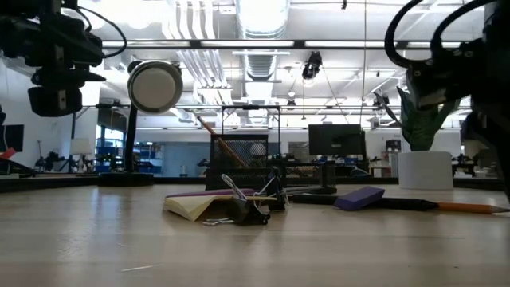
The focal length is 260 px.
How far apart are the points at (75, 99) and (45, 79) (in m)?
0.069
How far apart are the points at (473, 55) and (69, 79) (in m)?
0.444
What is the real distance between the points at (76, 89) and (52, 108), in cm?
4.3
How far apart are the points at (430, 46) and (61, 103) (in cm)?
47.7
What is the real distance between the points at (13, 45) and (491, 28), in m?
0.537
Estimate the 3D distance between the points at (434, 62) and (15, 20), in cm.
50.7
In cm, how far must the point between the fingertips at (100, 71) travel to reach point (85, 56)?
2.4
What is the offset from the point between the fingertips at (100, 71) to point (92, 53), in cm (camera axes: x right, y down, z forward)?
-0.7, -2.2, -0.8
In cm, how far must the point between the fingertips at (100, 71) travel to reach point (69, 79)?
4.3
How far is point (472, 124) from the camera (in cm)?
26.0
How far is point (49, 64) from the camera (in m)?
0.367
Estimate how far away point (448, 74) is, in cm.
20.9
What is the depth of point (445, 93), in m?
0.229
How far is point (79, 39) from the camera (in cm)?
35.5
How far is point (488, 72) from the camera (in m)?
0.195
